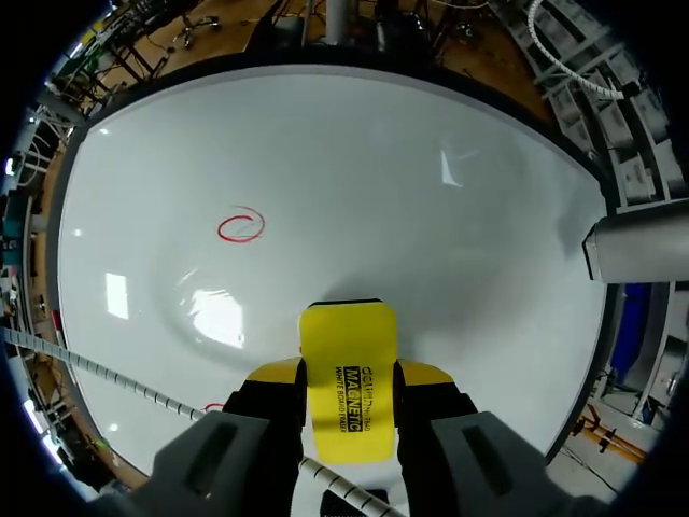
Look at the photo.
Checking: how far is the point at column 354, row 85 from my camera right now (mm)? Answer in a sentence. Answer: In this image, the depth of the point at column 354, row 85 is roughly 149 mm.
Do you think the point at column 472, row 116 or the point at column 333, row 416 is closer to the camera? Answer in a sentence. Answer: The point at column 472, row 116 and the point at column 333, row 416 differ in depth, and the closer of them is the point at column 333, row 416.
Which is the far one, the point at column 325, row 349 or the point at column 303, row 73? Answer in a sentence. Answer: Seen from the camera, of the point at column 325, row 349 and the point at column 303, row 73 the further one is the point at column 303, row 73.
